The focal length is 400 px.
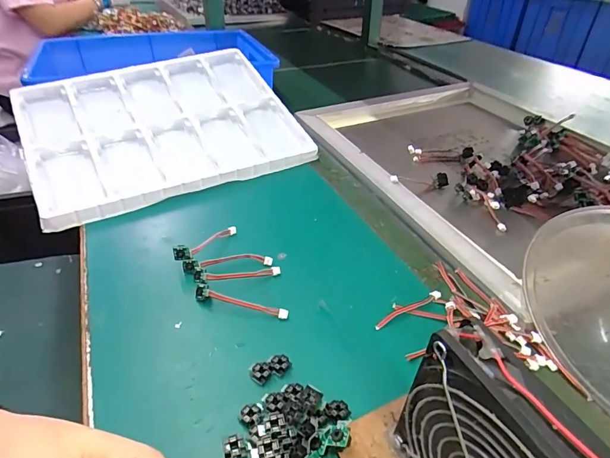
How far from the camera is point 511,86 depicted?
44.79 inches

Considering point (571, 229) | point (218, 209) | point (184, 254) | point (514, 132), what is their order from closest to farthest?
point (571, 229) → point (184, 254) → point (218, 209) → point (514, 132)

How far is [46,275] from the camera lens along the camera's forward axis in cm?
79.6

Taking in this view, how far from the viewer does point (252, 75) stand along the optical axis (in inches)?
26.32

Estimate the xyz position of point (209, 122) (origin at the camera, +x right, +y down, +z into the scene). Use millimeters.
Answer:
(-151, -168, 631)

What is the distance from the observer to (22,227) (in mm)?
853

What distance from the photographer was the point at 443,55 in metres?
1.218

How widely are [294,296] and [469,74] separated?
108.5 centimetres

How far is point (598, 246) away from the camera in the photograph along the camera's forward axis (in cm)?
27.4

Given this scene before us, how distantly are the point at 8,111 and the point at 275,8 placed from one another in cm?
102.7

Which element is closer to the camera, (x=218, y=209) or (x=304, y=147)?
(x=218, y=209)

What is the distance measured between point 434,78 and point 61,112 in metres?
0.860

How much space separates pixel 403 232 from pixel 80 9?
1350 millimetres

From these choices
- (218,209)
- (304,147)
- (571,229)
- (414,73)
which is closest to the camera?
(571,229)

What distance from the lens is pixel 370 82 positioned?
1094mm

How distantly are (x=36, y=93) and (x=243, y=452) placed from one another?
609 millimetres

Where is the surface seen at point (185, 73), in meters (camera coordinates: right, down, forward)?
(-0.206, -0.268, 0.688)

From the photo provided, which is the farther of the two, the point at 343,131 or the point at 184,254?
the point at 343,131

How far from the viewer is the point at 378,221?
1.611ft

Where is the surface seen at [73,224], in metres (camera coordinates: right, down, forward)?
(-0.263, -0.005, 0.453)

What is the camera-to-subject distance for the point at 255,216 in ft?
1.622

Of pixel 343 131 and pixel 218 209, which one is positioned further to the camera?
pixel 343 131

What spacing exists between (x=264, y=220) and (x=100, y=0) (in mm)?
1174
